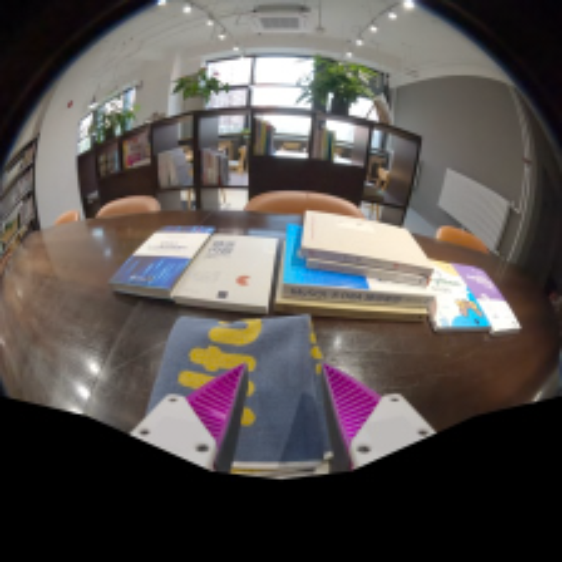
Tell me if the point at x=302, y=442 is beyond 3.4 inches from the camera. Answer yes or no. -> Yes
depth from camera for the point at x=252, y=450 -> 5.6 inches
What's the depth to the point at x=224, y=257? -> 15.7 inches
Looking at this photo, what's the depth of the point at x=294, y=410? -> 6.9 inches
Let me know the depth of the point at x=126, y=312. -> 11.5 inches
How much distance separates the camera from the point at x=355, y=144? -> 53.0 inches
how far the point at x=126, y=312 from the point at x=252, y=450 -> 11.4 inches
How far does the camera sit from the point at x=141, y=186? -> 53.6 inches
